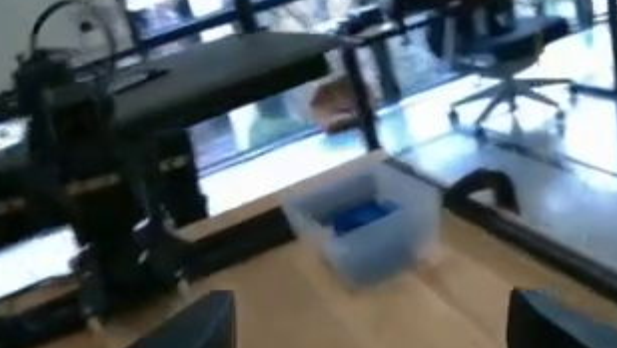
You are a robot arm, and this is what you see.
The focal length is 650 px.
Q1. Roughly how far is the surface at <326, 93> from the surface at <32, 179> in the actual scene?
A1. It comes to 337.2cm.

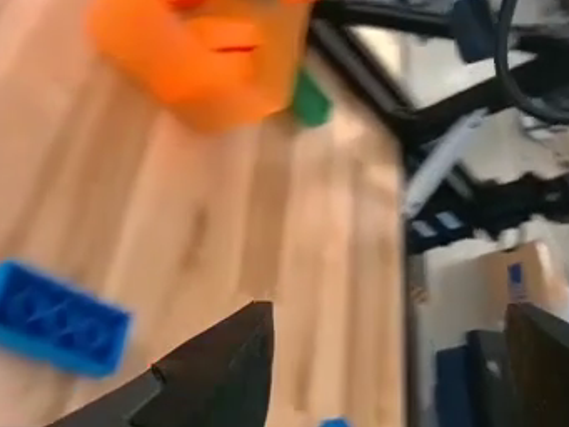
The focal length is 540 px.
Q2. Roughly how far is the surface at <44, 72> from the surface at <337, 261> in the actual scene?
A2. It comes to 27.4cm.

